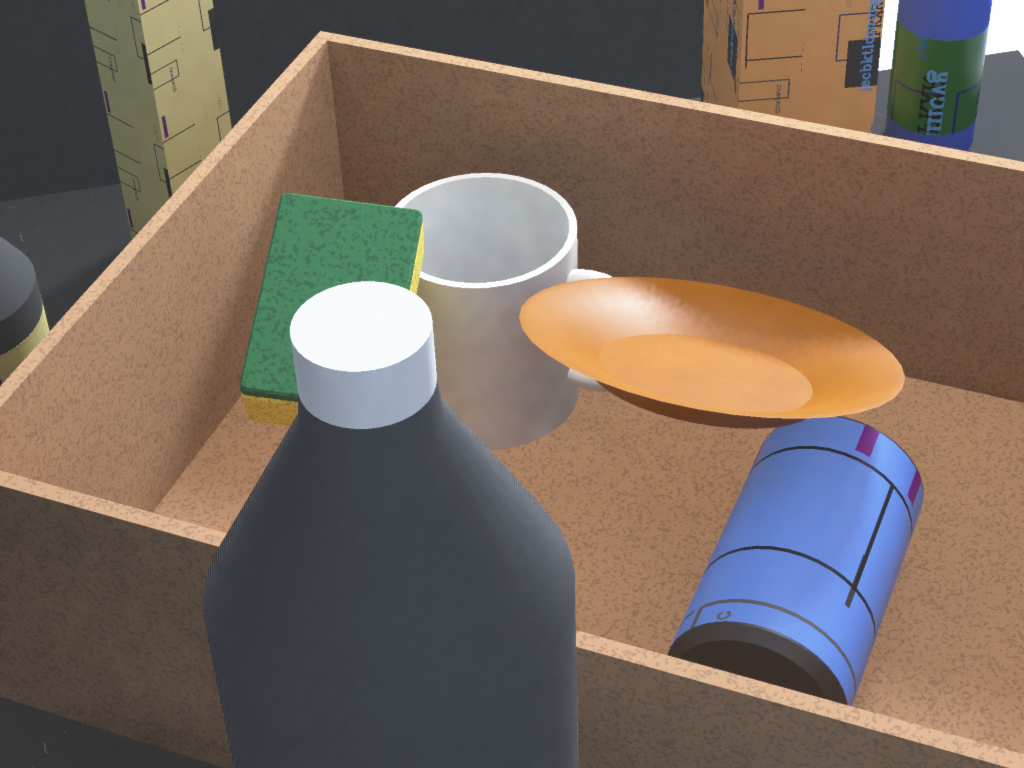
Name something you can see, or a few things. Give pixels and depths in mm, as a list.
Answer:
- plate (711, 351): 774 mm

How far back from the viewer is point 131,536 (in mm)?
653

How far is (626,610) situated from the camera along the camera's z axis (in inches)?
30.26

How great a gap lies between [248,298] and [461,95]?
128 millimetres

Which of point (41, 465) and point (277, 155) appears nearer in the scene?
point (41, 465)

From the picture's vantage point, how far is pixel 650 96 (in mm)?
830

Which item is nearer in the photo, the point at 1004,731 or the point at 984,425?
the point at 1004,731

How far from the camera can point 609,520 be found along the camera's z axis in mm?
806

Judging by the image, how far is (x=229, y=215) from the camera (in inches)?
32.44

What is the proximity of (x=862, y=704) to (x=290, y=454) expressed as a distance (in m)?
0.360

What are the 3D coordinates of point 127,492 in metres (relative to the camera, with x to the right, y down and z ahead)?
(-0.154, 0.044, 0.795)

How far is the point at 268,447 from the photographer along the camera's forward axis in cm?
84.7

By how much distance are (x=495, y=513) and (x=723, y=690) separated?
17.2cm

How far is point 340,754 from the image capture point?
0.442 m

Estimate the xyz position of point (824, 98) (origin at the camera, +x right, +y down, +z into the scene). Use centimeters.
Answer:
(14.5, -13.3, 91.9)

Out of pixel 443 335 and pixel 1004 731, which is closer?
pixel 1004 731

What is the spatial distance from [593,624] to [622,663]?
0.167 metres

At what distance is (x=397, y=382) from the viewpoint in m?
0.410
